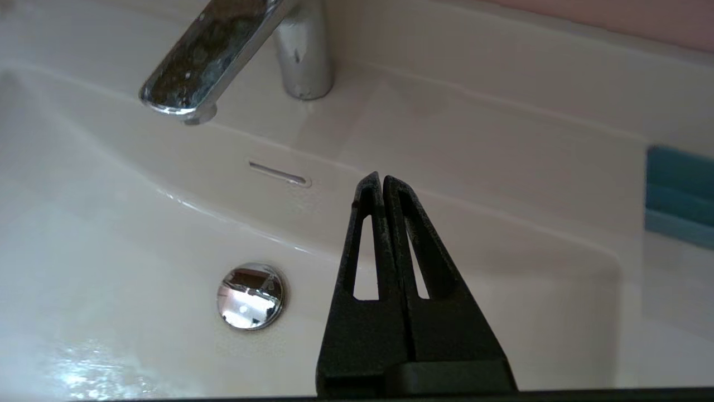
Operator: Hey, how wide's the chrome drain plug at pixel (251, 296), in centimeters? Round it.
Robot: 7 centimeters
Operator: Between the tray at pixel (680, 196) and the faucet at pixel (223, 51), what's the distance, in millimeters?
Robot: 395 millimeters
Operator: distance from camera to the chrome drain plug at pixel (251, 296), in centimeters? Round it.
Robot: 36 centimeters
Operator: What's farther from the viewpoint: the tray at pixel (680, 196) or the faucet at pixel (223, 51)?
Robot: The tray
